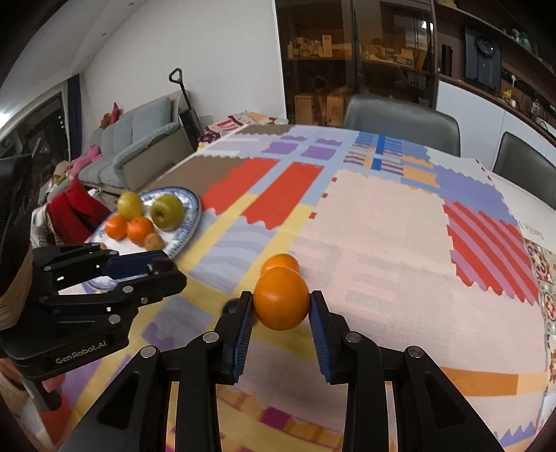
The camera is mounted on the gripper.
> From this vantage point, how far off is the surface at 130,174, in centimeters?
139.0cm from the camera.
> From this vantage point, how far off is the surface at 376,141, in centimeters?
It's roughly 45.0cm from the lens.
> Give me the range from the camera to the surface at 332,59. (Unit: centimeters)
Somewhere near 86.7cm.
> Please estimate how far the surface at 366,277 lies from the surface at 147,196. (Unit: centimeters)
Looks like 37.1cm.
> Identify the one closer to the camera: the surface at 366,277 or the surface at 280,184.
It's the surface at 366,277.
> From this vantage point, how far off is the surface at 454,220, in centimeters?
Estimated at 23.9cm.
